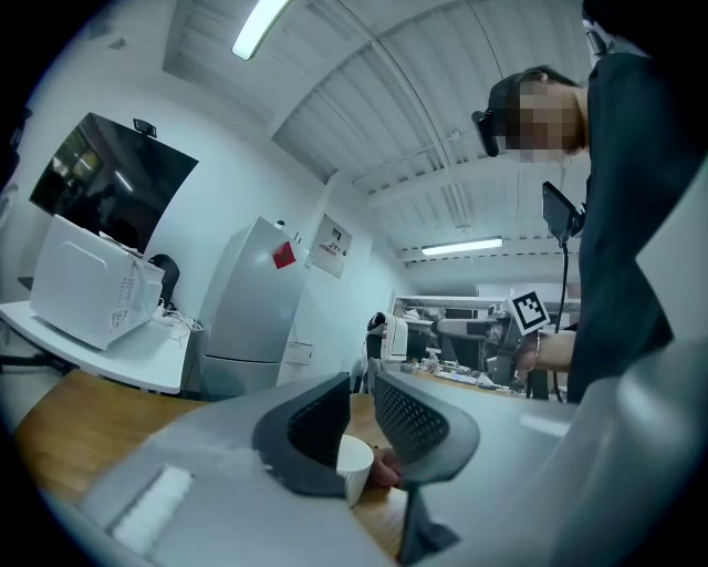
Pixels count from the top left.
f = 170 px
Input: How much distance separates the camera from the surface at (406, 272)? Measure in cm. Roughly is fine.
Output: 346 cm
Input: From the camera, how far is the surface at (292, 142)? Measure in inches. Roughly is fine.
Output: 61 in
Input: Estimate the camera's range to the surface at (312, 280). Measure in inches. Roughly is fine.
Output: 64 in
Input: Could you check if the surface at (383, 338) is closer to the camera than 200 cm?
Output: yes
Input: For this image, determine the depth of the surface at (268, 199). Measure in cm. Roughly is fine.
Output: 141 cm
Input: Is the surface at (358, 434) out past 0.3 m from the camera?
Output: yes
